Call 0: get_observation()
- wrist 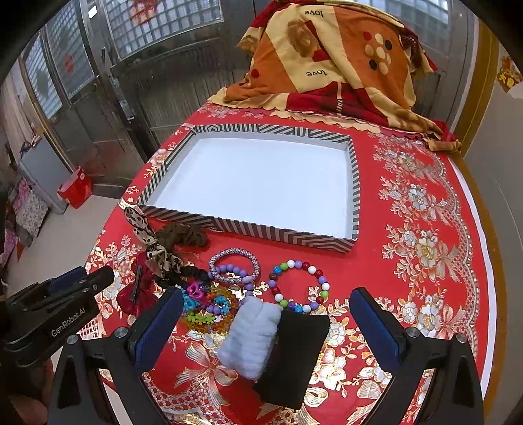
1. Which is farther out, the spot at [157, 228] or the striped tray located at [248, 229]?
spot at [157, 228]
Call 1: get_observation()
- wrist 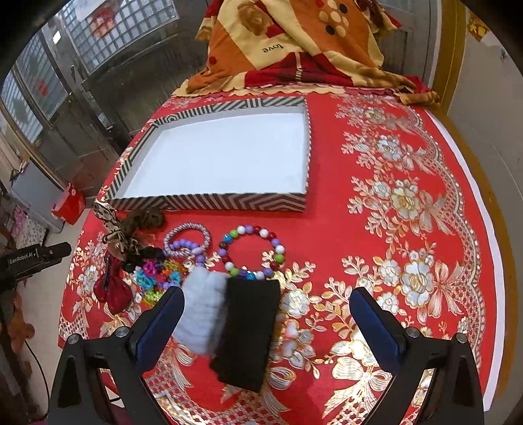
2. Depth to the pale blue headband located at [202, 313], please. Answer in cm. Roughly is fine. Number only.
16
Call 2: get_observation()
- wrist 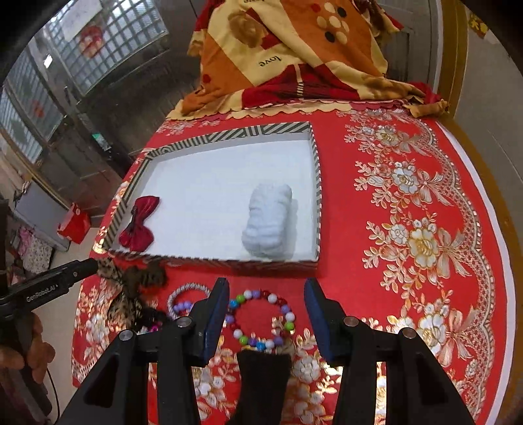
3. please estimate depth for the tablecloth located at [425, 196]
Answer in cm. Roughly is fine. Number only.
22
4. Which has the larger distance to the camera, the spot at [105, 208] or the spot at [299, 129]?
spot at [105, 208]
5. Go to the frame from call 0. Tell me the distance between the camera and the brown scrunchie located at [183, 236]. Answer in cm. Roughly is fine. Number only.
24
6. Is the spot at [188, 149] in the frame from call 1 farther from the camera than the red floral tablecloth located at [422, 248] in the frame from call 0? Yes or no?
Yes
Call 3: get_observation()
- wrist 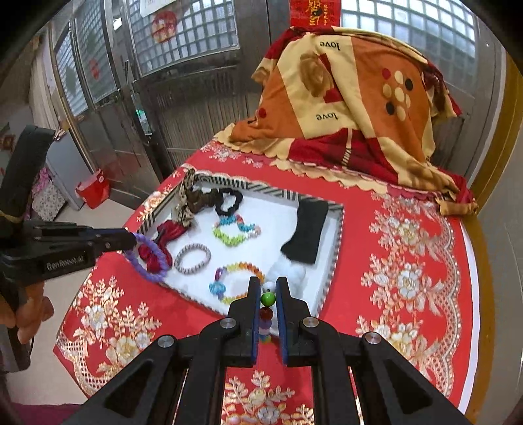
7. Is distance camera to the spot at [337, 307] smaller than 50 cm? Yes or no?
Yes
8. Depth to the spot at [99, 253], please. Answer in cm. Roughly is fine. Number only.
12
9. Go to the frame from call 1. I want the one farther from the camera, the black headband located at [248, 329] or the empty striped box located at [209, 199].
empty striped box
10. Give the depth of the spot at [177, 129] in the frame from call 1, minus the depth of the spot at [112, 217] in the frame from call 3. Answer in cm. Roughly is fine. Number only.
-125
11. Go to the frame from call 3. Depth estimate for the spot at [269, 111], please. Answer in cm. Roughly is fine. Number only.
48
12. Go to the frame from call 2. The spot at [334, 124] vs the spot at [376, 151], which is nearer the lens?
spot at [376, 151]
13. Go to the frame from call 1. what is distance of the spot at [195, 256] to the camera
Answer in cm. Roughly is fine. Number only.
23
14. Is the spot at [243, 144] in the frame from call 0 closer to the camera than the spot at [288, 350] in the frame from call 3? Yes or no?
No
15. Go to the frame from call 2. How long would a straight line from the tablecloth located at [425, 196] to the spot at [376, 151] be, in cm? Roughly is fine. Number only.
11
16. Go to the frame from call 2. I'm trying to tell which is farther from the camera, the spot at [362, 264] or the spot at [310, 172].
spot at [310, 172]
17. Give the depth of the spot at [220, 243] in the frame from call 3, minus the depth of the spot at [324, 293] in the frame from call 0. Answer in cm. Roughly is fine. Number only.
11
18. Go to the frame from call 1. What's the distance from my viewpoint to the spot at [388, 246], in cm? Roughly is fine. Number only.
20
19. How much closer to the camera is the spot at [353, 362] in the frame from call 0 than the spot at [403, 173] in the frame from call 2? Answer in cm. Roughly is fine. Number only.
7
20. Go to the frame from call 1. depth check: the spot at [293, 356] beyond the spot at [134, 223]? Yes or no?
No
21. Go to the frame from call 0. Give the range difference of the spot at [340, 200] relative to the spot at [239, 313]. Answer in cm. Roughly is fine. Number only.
10
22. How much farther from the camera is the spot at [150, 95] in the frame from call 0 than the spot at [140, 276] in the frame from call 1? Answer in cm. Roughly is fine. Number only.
56
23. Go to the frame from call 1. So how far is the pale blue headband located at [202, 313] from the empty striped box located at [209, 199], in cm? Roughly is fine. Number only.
13
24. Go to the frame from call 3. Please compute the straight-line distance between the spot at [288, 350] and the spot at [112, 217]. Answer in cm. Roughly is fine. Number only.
220
